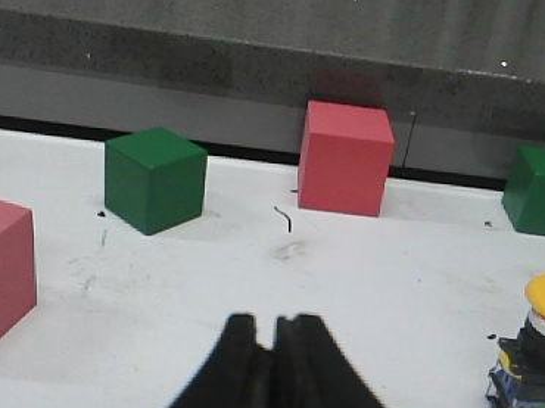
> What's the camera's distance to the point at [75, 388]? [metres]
Looking through the camera, the point at [75, 388] is about 0.342 m away.
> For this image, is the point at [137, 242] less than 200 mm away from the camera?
No
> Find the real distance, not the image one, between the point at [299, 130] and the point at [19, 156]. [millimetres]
Between the point at [299, 130] and the point at [19, 156], the distance is 213 mm.
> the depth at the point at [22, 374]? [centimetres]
Seen from the camera, the point at [22, 374] lies at a depth of 34.5 cm.
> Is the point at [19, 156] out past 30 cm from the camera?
Yes
